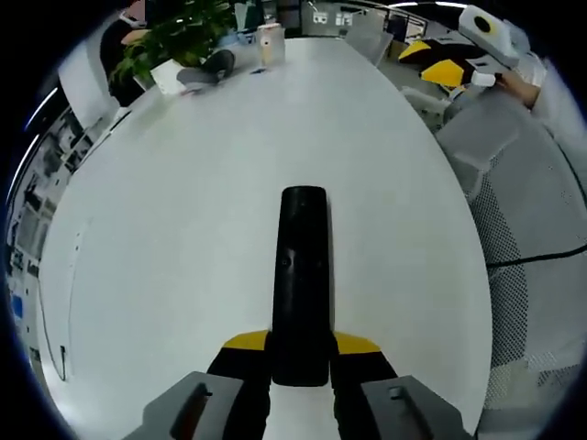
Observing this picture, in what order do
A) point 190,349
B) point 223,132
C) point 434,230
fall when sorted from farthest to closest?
1. point 223,132
2. point 434,230
3. point 190,349

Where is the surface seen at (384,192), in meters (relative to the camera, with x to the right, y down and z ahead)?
(0.077, -0.044, 0.174)

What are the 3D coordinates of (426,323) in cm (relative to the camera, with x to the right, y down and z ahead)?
(9.6, 6.8, 12.1)

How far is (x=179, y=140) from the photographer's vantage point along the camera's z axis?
0.757ft

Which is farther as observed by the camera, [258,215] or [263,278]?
[258,215]

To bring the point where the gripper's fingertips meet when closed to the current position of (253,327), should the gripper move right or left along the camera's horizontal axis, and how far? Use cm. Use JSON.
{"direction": "left", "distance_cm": 3.4}

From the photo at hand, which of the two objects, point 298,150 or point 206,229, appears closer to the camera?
point 206,229

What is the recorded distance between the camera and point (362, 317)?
12.7 centimetres

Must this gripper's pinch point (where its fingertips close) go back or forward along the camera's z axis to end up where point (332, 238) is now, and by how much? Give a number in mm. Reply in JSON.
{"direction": "forward", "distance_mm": 30}

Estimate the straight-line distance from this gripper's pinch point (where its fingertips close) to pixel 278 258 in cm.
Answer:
3.9

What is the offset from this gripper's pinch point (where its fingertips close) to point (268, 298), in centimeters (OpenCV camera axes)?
(-2.4, -0.6, 1.1)

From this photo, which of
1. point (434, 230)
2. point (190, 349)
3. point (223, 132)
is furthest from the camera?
point (223, 132)

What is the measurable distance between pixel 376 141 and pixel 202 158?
218 millimetres

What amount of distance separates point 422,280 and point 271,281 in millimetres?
122

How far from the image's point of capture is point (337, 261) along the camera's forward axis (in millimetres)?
146

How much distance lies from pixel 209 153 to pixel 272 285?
0.184 meters

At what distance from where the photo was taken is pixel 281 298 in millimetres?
115

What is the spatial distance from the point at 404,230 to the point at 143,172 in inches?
13.80

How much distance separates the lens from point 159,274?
0.143 m

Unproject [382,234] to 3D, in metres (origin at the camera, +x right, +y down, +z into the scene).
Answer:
(0.066, -0.002, 0.155)

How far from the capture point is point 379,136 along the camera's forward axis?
0.699 feet

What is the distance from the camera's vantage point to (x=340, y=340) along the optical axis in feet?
0.304

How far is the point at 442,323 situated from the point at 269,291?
145 mm

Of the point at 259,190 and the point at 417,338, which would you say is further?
the point at 259,190

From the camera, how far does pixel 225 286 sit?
13.9 centimetres

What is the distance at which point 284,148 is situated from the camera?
202 mm

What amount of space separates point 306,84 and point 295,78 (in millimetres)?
54
